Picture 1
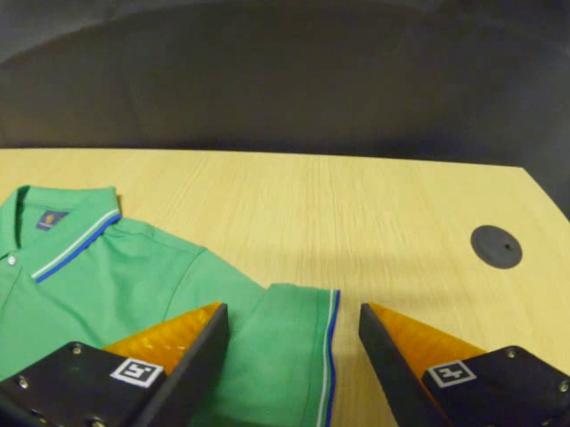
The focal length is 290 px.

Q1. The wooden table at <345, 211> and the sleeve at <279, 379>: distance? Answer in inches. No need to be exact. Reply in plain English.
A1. The wooden table at <345, 211> and the sleeve at <279, 379> sit about 6 inches from each other.

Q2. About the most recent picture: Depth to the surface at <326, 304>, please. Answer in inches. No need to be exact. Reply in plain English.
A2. The camera sees the surface at <326, 304> at a depth of 7 inches.

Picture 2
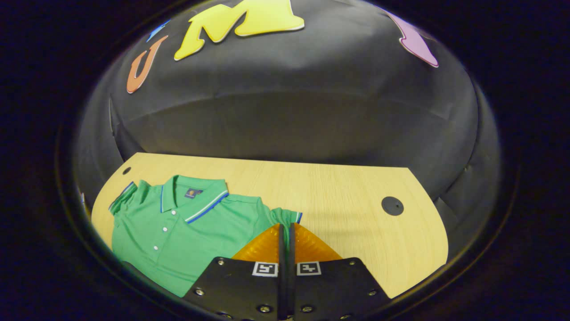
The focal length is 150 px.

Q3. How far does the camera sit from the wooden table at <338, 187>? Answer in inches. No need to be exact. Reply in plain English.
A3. Seen from the camera, the wooden table at <338, 187> lies at a depth of 11 inches.

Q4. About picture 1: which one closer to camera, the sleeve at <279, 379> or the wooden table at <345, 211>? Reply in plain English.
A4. Of the sleeve at <279, 379> and the wooden table at <345, 211>, the lower depth value goes to the sleeve.

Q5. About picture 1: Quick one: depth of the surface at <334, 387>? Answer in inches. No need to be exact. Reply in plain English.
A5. The depth of the surface at <334, 387> is 5 inches.

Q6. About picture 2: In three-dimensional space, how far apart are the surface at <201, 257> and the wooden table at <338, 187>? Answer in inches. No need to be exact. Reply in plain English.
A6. Between the surface at <201, 257> and the wooden table at <338, 187>, the distance is 11 inches.

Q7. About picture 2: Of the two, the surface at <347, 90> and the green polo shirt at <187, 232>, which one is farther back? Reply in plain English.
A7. Between the surface at <347, 90> and the green polo shirt at <187, 232>, the one lying at greater depth is the surface at <347, 90>.

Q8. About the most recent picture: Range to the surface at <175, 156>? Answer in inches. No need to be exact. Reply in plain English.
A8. In camera coordinates, the surface at <175, 156> has a depth of 15 inches.

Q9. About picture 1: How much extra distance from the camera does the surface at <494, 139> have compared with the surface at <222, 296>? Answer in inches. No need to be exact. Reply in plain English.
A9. The distance from the camera to the surface at <494, 139> exceeds that to the surface at <222, 296> by 4 inches.

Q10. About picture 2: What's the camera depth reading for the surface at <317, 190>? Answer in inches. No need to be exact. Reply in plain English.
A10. In camera coordinates, the surface at <317, 190> has a depth of 10 inches.

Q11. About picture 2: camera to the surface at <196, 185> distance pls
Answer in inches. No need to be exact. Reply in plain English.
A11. The surface at <196, 185> sits 10 inches from the camera.

